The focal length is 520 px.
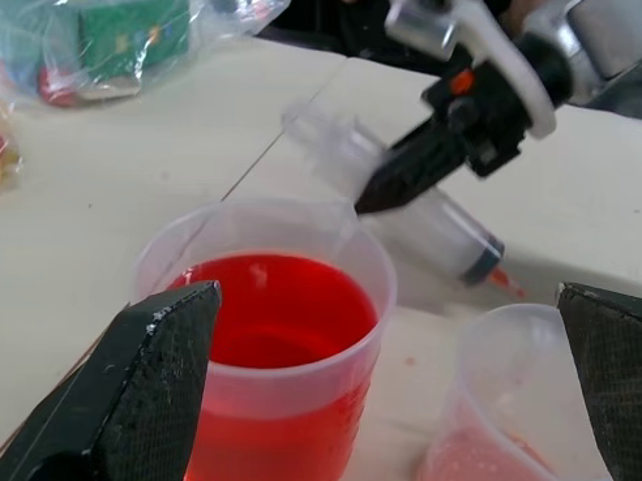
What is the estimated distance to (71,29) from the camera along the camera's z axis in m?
0.454

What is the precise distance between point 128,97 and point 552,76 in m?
0.404

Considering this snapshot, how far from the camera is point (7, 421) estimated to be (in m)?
0.232

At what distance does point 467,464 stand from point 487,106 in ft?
0.543

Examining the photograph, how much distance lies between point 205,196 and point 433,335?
7.95 inches

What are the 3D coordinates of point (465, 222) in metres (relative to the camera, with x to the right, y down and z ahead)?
(0.085, -0.011, 0.301)

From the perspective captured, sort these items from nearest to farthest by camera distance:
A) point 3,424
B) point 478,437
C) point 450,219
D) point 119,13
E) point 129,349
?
point 129,349, point 478,437, point 3,424, point 450,219, point 119,13

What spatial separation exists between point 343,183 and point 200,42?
1.370 feet

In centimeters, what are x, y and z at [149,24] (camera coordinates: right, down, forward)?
(-16.9, -21.5, 52.2)

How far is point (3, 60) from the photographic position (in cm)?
47.3

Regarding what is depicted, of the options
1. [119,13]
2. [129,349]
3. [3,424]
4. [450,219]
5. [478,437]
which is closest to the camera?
[129,349]

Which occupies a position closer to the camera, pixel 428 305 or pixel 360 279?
pixel 360 279

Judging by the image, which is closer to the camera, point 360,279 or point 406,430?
point 360,279

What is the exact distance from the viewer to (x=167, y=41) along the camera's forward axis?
55.0 cm

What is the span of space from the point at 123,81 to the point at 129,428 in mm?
504

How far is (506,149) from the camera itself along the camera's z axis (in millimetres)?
262

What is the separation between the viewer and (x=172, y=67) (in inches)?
22.31

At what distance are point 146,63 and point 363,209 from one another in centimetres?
35.8

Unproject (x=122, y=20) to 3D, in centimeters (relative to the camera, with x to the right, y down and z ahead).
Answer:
(-18.5, -20.6, 49.2)

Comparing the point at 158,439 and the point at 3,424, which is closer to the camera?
the point at 158,439

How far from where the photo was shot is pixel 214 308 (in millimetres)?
100

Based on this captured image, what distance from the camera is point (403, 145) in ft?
0.916

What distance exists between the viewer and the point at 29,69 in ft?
1.532
